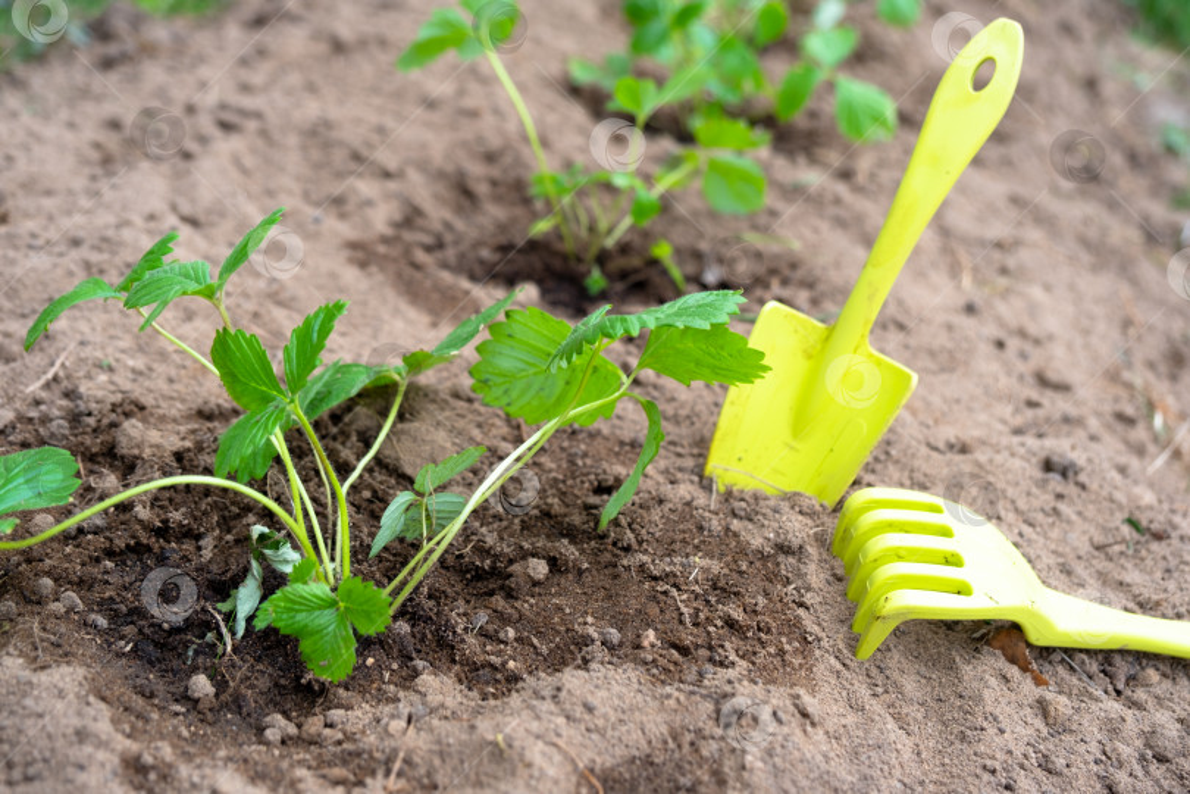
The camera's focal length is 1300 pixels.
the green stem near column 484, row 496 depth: 41.0 cm
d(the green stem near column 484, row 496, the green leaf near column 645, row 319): 8.3 cm
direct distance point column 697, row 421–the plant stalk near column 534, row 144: 17.0 cm
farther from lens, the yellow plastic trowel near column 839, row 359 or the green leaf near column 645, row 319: the yellow plastic trowel
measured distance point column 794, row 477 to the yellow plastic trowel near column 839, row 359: 4.6 cm
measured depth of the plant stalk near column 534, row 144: 60.2 cm
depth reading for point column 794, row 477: 46.9 cm
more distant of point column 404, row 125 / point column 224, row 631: point column 404, row 125
